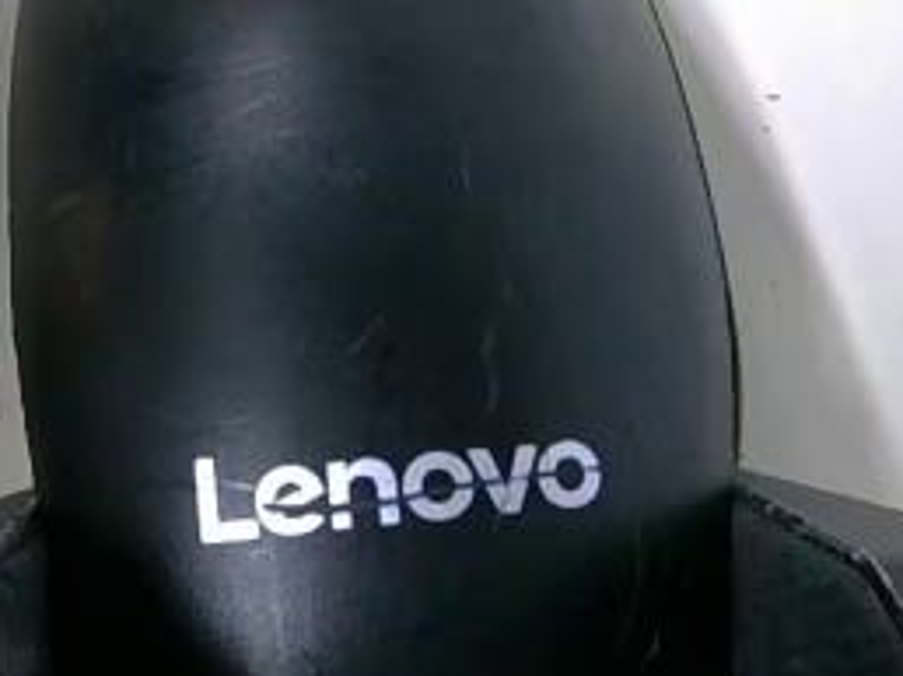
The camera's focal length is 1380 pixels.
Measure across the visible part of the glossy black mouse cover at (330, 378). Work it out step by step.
True span: about 5.1 cm
Endpoints: (27, 412), (730, 335)
Span in pixels = sqrt((730 - 27)^2 + (412 - 335)^2) = 707 px
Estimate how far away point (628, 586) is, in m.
0.088
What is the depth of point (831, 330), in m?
0.144
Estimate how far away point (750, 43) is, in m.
0.154
